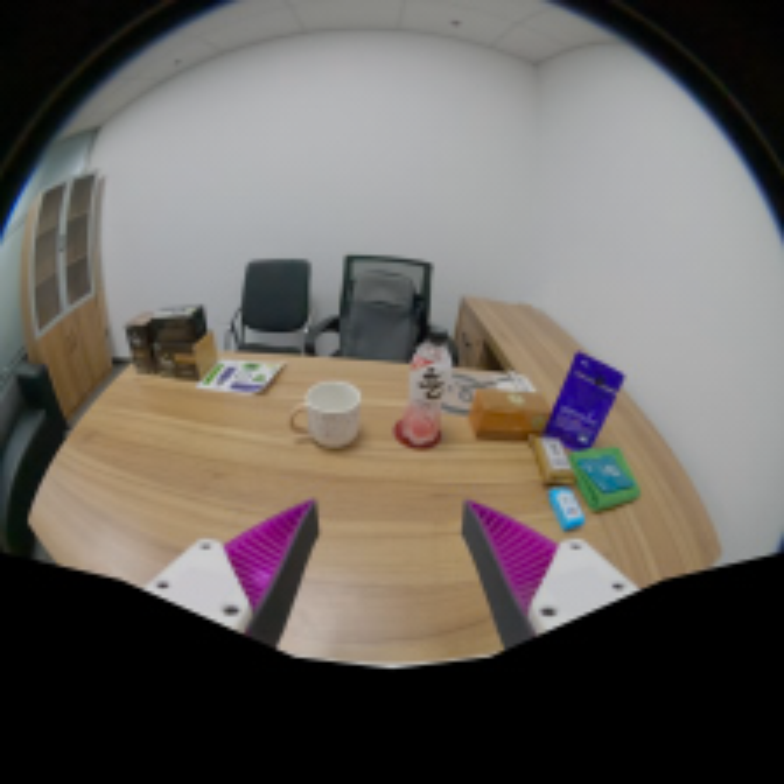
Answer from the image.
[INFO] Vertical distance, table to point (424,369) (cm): 16
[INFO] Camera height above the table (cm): 38
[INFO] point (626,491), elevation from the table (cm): 3
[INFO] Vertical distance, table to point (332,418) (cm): 8
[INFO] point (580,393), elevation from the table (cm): 12
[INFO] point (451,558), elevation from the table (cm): 0
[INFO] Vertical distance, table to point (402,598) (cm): 0
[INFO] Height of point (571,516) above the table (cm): 2
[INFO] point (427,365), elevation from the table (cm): 17
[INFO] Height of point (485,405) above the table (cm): 8
